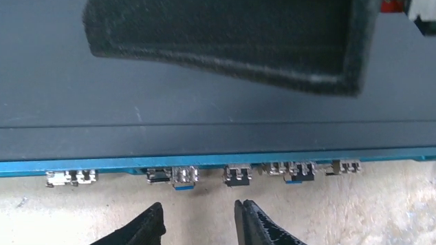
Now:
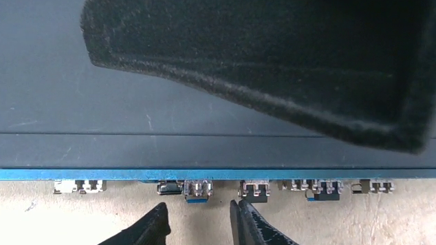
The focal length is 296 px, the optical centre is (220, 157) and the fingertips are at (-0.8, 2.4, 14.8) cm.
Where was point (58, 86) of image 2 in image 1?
[50, 82]
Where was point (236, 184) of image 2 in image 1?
[221, 172]
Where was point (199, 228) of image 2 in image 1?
[187, 215]
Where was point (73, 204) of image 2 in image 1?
[64, 198]
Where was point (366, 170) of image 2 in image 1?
[335, 151]
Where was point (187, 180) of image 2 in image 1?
[175, 167]
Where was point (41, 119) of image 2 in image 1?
[36, 113]
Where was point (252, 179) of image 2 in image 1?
[234, 164]
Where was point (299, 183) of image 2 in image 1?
[277, 166]
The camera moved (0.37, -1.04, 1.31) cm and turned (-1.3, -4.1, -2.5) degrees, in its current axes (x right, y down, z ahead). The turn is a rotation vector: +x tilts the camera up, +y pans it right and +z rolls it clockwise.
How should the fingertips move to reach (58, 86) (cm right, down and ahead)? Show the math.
Same point in image 1: (50, 82)
Lens distortion: small
Corrected for the turn = (50, 82) rotated by (1.3, 4.1, 2.5) degrees = (80, 71)
Parallax in x = 80 - 58 = 22 px
Pixels from centre = 80 - 220 = -140 px
Depth = (focal length * move right - pixels from centre * move ahead) / parallax = (296 * 0.37 - (-140) * 1.31) / 22 = (109.52 - (-183.4)) / 22 = 292.92 / 22 = 13.3 cm
Right of the camera = (x - centre x) * depth / focal length = (58 - 220) * 13.3 / 296 = -7.3 cm
Down from the camera = (y - centre y) * depth / focal length = (86 - 157) * 13.3 / 296 = -3.2 cm
Offset = (right, down, depth) - fingertips = (-7.3, -3.2, 13.3) - (-0.8, 2.4, 14.8) = (-6.5, -5.6, -1.5) cm
Between the fingers? no
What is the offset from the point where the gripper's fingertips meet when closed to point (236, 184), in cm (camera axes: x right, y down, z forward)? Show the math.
Same point in image 1: (221, 172)
Lens distortion: small
Corrected for the turn = (221, 172) rotated by (1.3, 4.1, 2.5) degrees = (242, 166)
Parallax in y = 166 - 184 = -18 px
Pixels from centre = 166 - 157 = 9 px
Depth = (focal length * move down - pixels from centre * move ahead) / parallax = (296 * (-1.04) - 9 * 1.31) / (-18) = (-307.84 - 11.79) / (-18) = -319.63 / (-18) = 17.8 cm
Right of the camera = (x - centre x) * depth / focal length = (236 - 220) * 17.8 / 296 = 1.0 cm
Down from the camera = (y - centre y) * depth / focal length = (184 - 157) * 17.8 / 296 = 1.6 cm
Offset = (right, down, depth) - fingertips = (1.0, 1.6, 17.8) - (-0.8, 2.4, 14.8) = (1.8, -0.8, 3.0) cm
Between the fingers? no
